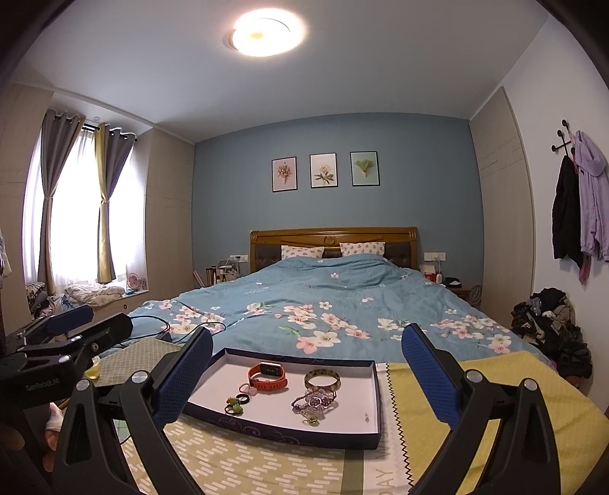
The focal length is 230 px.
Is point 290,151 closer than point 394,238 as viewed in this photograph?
No

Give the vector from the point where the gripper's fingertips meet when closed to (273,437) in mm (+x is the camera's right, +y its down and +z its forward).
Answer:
(-42, 180, 102)

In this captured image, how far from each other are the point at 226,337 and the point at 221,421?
45.2 cm

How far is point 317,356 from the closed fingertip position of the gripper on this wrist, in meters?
0.51

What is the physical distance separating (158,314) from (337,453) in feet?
3.43

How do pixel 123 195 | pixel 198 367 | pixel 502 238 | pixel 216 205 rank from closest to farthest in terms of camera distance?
1. pixel 198 367
2. pixel 502 238
3. pixel 123 195
4. pixel 216 205

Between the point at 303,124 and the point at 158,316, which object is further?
the point at 303,124

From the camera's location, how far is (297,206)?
8.375 feet

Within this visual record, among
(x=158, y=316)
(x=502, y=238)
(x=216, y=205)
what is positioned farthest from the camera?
(x=216, y=205)

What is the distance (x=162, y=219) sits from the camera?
2.38 metres

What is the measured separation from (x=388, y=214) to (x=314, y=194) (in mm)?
827

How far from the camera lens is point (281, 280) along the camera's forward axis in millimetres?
1800

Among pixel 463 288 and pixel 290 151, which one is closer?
pixel 463 288

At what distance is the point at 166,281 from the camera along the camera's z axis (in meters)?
2.45

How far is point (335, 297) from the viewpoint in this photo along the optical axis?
1.22m

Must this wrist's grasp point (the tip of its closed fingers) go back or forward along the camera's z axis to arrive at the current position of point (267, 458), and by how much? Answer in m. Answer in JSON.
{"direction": "forward", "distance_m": 0.072}

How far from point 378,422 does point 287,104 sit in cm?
270.8

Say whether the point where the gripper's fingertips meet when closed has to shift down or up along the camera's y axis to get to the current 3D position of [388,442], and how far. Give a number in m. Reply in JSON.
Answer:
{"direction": "down", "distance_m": 0.187}

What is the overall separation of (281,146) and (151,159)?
5.187 feet

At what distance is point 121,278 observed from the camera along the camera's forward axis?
2084 millimetres

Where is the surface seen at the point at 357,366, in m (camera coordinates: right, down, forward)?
(0.094, 0.186, 0.389)

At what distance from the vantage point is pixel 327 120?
237.6 cm

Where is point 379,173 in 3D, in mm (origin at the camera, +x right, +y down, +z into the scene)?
(791, -975, 2309)

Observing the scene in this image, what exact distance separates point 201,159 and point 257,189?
3.509ft

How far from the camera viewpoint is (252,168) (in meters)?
2.64

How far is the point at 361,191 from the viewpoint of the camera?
2376 mm

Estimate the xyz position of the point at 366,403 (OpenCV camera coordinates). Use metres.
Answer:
(0.093, 0.214, 0.306)
